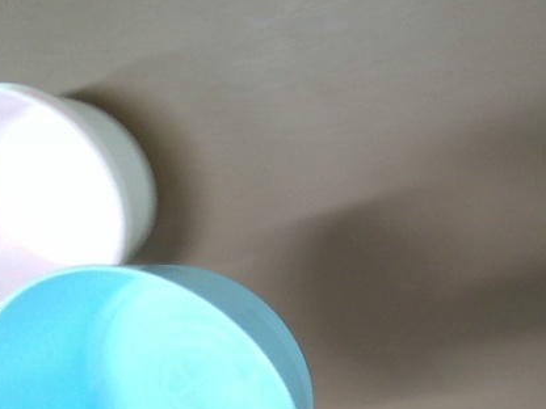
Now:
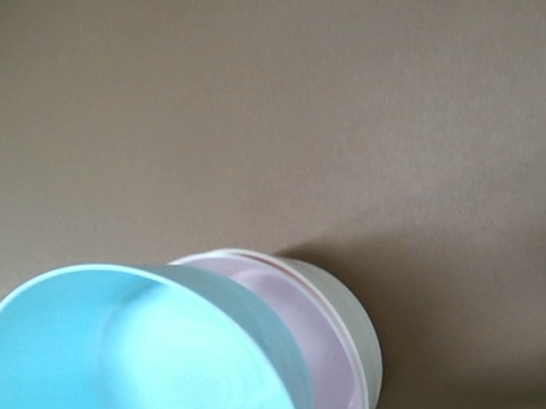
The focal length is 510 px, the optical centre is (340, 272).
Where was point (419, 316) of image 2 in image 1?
[183, 157]
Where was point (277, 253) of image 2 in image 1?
[62, 94]
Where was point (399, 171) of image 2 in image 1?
[163, 30]
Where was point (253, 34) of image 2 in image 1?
out of view
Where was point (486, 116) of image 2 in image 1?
out of view
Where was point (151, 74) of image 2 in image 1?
out of view
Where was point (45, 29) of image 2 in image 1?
out of view
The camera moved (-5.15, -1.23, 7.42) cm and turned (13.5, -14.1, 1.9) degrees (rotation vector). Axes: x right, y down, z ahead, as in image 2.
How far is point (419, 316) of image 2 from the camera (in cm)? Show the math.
Match in image 1: (183, 157)
Lens distortion: small
Without the rotation = (183, 157) rotated by (-13.5, 14.1, -1.9) degrees = (314, 285)
Shift in x = 314 − 419 = -105 px
Pixels from centre = 314 − 340 = -26 px
Depth = (focal length × move right − pixels from centre × move ahead) ÷ shift = (510 × (-5.15) − (-26) × 7.42) ÷ (-105) = (-2626.5 − (-192.92)) ÷ (-105) = -2433.58 ÷ (-105) = 23.2 cm
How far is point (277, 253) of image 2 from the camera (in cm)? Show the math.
Match in image 1: (62, 94)
Lens distortion: small
Without the rotation = (62, 94) rotated by (-13.5, 14.1, -1.9) degrees = (214, 237)
Shift in x = 214 − 277 = -63 px
Pixels from centre = 214 − 340 = -126 px
Depth = (focal length × move right − pixels from centre × move ahead) ÷ shift = (510 × (-5.15) − (-126) × 7.42) ÷ (-63) = (-2626.5 − (-934.92)) ÷ (-63) = -1691.58 ÷ (-63) = 26.9 cm
